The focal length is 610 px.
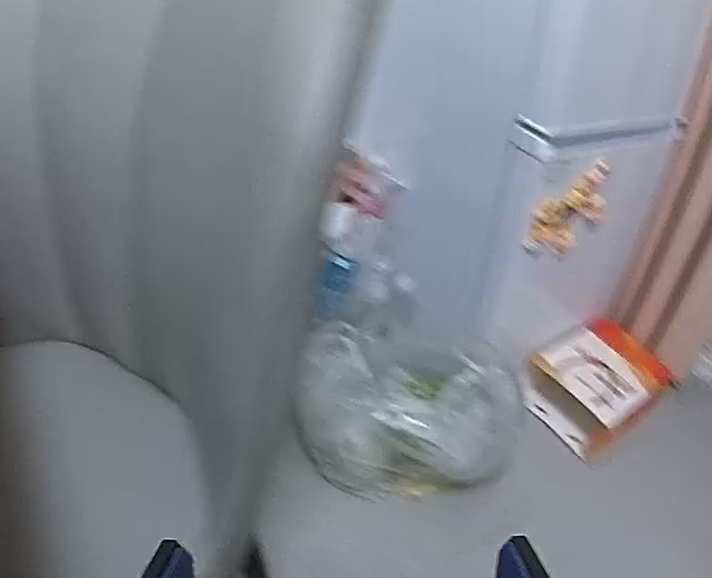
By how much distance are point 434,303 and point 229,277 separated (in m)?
0.754

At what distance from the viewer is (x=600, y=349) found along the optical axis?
1.181m

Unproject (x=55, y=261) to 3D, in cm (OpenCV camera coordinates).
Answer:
(-30.2, -3.7, 56.3)

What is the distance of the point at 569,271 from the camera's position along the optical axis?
104.9 cm

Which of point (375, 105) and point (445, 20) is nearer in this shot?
point (445, 20)

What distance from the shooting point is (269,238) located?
1.081ft

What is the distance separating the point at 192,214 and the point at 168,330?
0.125 meters

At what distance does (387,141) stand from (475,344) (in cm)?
40.6

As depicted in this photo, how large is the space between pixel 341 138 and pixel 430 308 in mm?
816

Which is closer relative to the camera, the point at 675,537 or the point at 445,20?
the point at 445,20

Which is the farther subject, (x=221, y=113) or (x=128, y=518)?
(x=128, y=518)

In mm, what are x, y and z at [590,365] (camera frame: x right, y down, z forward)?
(467, 140, 1138)

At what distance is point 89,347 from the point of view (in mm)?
600

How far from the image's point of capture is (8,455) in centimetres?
47.7

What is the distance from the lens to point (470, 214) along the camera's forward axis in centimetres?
96.2

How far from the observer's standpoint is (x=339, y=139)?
1.041 feet

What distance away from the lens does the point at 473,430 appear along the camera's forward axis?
0.867m

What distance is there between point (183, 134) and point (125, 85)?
0.318ft

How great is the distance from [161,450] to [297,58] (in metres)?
0.358

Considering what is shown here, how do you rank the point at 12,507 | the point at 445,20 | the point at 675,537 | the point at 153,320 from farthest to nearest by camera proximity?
the point at 675,537, the point at 445,20, the point at 153,320, the point at 12,507

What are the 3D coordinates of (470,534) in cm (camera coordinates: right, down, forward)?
(19.3, 40.2, 93.6)

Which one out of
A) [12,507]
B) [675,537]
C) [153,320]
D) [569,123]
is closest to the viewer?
[12,507]

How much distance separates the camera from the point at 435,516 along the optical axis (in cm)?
95.9
